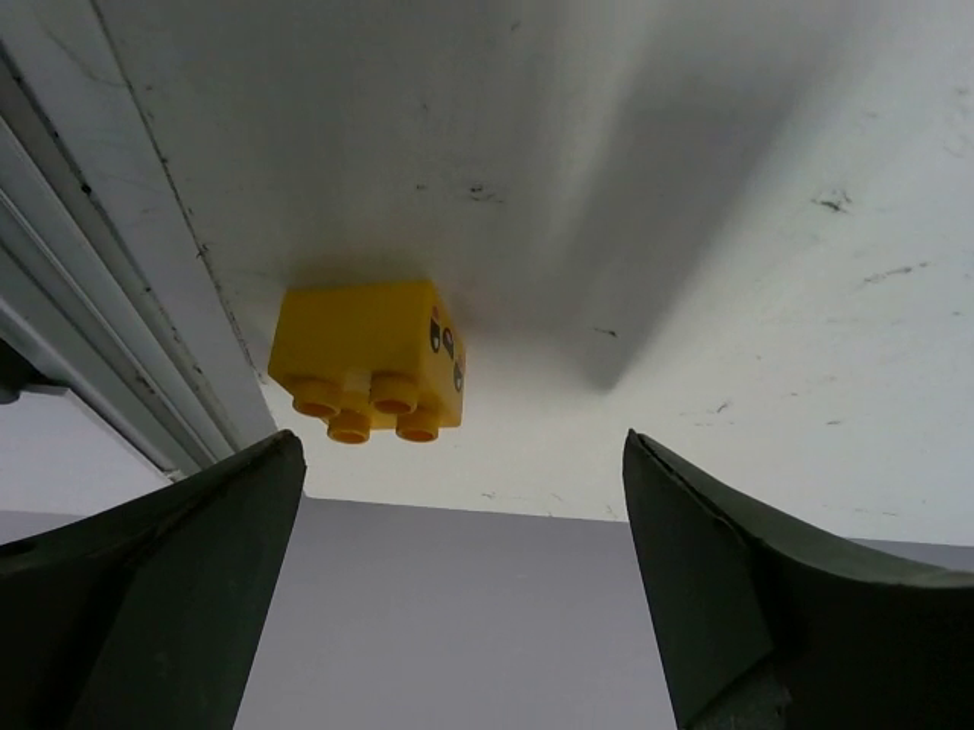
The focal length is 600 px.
How should I move, left or right, to get my gripper in line with the orange-yellow lego at (367, 358)? Use a full sentence. In the photo, the orange-yellow lego at (367, 358) is found to the left of the gripper.
